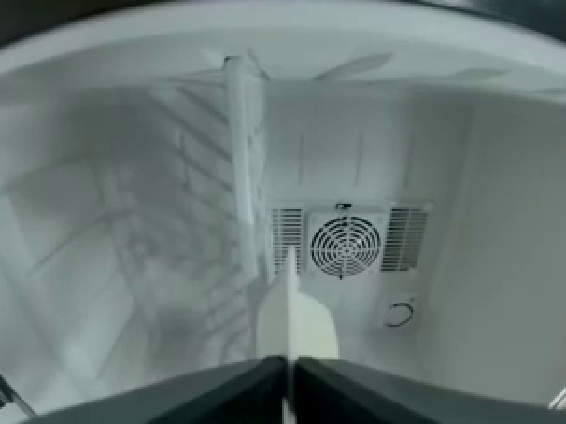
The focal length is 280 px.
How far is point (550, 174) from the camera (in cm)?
17.3
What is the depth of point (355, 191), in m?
0.293
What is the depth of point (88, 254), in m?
0.222
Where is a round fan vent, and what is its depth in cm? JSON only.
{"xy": [346, 240], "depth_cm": 30.7}
